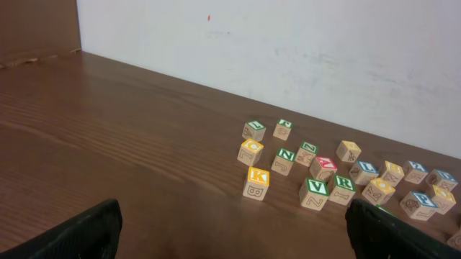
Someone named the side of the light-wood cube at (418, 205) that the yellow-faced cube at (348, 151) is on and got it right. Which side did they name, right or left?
left
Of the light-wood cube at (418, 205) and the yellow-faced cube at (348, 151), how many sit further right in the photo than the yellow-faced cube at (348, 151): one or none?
one
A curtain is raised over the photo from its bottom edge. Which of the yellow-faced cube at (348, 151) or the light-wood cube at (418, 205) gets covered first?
the light-wood cube
